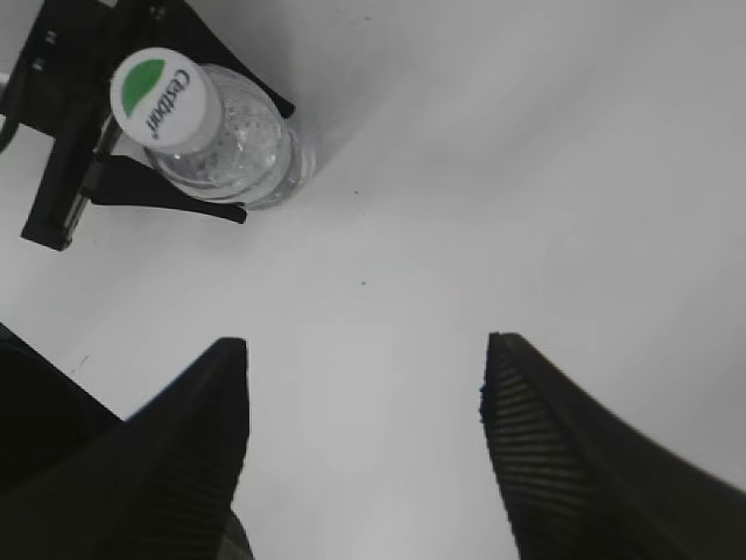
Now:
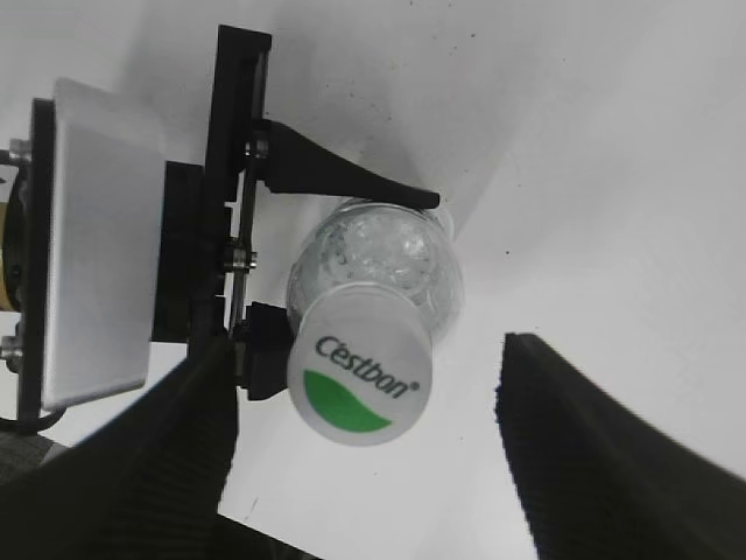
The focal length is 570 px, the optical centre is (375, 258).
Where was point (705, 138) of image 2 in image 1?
[514, 146]
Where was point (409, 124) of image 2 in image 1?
[300, 73]
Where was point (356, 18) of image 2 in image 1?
out of view
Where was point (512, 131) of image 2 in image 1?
[376, 101]
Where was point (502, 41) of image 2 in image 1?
[384, 32]
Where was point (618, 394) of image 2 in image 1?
[411, 335]
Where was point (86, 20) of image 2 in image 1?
out of view
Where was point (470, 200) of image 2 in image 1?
[333, 145]
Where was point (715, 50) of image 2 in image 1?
[532, 83]
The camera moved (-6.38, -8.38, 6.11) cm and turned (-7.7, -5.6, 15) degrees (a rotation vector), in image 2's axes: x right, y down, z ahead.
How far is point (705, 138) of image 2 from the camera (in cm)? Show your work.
Match in image 1: (514, 146)
Lens distortion: small
Corrected for the turn = (514, 146) rotated by (7.7, 5.6, -15) degrees = (534, 18)
Parallax in x = 534 - 705 = -171 px
Pixels from centre = 534 - 375 = 159 px
Depth = (focal length * move right - pixels from centre * move ahead) / parallax = (570 * (-6.38) - 159 * 6.11) / (-171) = (-3636.6 - 971.49) / (-171) = -4608.09 / (-171) = 26.9 cm
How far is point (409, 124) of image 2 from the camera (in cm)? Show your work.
Match in image 1: (300, 73)
Lens distortion: small
Corrected for the turn = (300, 73) rotated by (7.7, 5.6, -15) degrees = (296, 8)
Parallax in y = 8 - 124 = -116 px
Pixels from centre = 8 - 258 = -250 px
Depth = (focal length * move down - pixels from centre * move ahead) / parallax = (570 * (-8.38) - (-250) * 6.11) / (-116) = (-4776.6 - (-1527.5)) / (-116) = -3249.1 / (-116) = 28.0 cm
